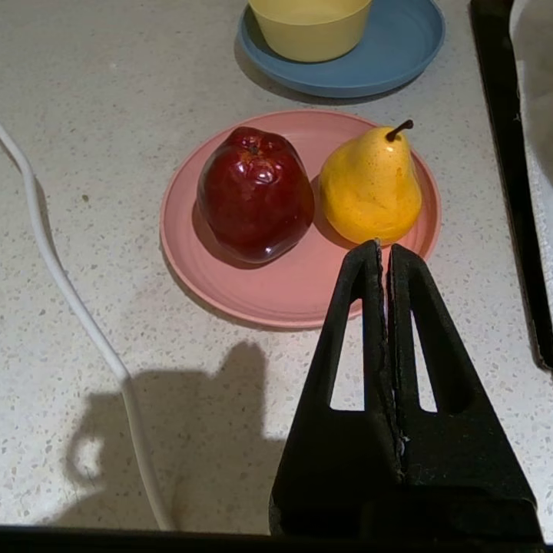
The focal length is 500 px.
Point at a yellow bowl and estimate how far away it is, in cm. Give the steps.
Pixel: (312, 29)
Opposite edges: (261, 31), (363, 31)
Apparent size = 363 - 261 = 102 px
Real size ~ 9.4 cm
Depth = focal length * real size / apparent size = 500 * 9.4 / 102 = 46.1 cm
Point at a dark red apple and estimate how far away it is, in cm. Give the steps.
Pixel: (254, 185)
Opposite edges: (223, 141), (289, 249)
Apparent size = sqrt((289 - 223)**2 + (249 - 141)**2) = 127 px
Real size ~ 7.4 cm
Depth = focal length * real size / apparent size = 500 * 7.4 / 127 = 29.1 cm
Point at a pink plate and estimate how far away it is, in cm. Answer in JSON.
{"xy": [275, 294], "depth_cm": 32.3}
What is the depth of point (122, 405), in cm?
28.6
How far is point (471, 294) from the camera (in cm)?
33.7
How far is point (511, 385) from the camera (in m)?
0.303
